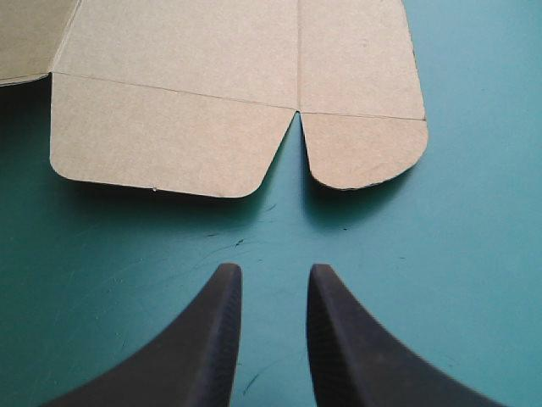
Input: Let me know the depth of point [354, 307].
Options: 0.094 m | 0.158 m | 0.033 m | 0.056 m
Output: 0.094 m
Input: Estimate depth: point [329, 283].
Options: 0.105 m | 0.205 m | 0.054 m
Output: 0.105 m
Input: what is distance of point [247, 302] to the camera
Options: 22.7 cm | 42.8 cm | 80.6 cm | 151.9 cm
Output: 22.7 cm
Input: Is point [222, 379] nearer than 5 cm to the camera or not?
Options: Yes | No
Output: No
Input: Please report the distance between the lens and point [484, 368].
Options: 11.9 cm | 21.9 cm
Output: 21.9 cm
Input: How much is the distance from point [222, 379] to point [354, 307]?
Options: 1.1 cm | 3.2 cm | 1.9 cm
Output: 3.2 cm
